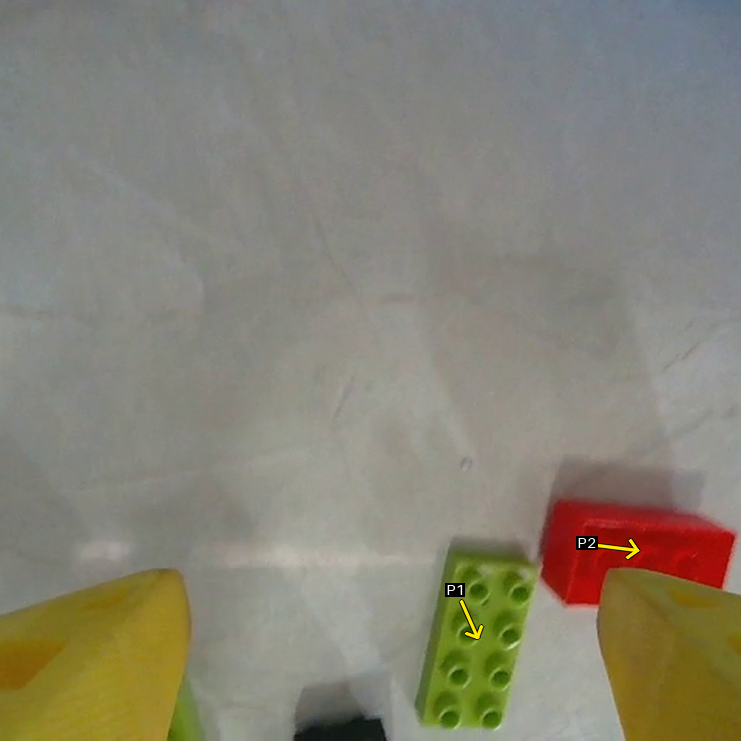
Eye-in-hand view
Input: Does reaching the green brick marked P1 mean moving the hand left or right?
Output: To center on the green brick marked P1, the arm must translate right.
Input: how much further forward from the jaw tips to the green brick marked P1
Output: The along-axis distance from the fingertips to the green brick marked P1 works out to 80 millimetres.
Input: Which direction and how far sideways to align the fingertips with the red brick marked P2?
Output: The lateral move that lines the hand up with the red brick marked P2 is 86 millimetres right.
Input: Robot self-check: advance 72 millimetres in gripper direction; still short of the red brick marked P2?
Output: yes
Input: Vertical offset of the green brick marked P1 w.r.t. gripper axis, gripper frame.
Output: In the end effector frame, the vertical misalignment between the approach axis and the green brick marked P1 is 101 millimetres down.
